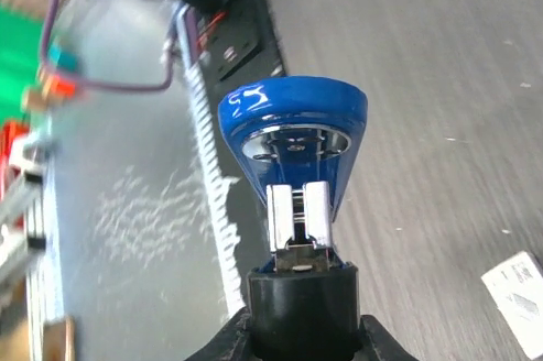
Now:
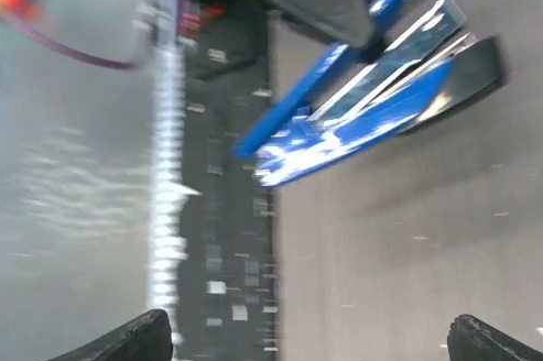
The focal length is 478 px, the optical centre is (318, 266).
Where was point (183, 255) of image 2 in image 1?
[237, 239]
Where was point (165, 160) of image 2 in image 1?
[211, 162]
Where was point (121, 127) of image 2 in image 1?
[166, 149]
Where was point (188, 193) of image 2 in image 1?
[231, 182]
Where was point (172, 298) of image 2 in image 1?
[239, 281]
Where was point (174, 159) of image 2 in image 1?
[214, 157]
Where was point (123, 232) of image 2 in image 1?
[187, 238]
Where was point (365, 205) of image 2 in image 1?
[390, 130]
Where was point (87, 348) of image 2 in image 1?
on the gripper
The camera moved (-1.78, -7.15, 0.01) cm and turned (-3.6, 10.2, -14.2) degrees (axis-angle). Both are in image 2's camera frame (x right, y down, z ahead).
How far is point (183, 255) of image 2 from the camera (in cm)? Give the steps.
Same point in image 1: (237, 239)
Lens distortion: small
With the camera's turn undone = (237, 239) rotated by (3.6, -10.2, 14.2) degrees = (159, 176)
Shift in y = 176 - 255 = -79 px
Pixels from centre = 176 - 266 = -90 px
Depth = (focal length · move down - pixels from centre · move ahead) / shift = (478 · (-7.15) - (-90) · 0.01) / (-79) = (-3417.7 - (-0.9)) / (-79) = -3416.8 / (-79) = 43.3 cm
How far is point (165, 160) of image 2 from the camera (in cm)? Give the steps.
Same point in image 1: (211, 162)
Lens distortion: small
With the camera's turn undone = (211, 162) rotated by (3.6, -10.2, 14.2) degrees = (151, 88)
Shift in y = 88 - 160 = -72 px
Pixels from centre = 88 - 266 = -178 px
Depth = (focal length · move down - pixels from centre · move ahead) / shift = (478 · (-7.15) - (-178) · 0.01) / (-72) = (-3417.7 - (-1.78)) / (-72) = -3415.92 / (-72) = 47.4 cm
